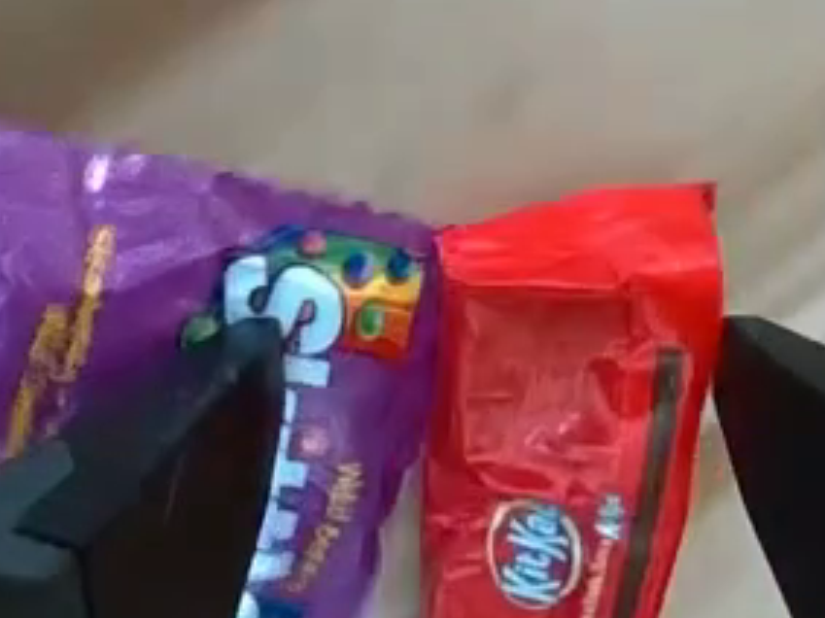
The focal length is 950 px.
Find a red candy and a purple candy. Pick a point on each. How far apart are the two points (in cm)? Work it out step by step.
Red candy: at (564, 453), depth ≈ 10.5 cm
Purple candy: at (56, 380), depth ≈ 10.0 cm
Gap across the image ≈ 5.5 cm
Depth gap = 10.5 - 10.0 = 0.5 cm
Straight-line distance = √(gap across the image² + depth gap²) = √(5.5² + 0.5²) = 5.5 cm
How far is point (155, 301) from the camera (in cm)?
10.0
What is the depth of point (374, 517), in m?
0.110
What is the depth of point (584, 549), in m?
0.107
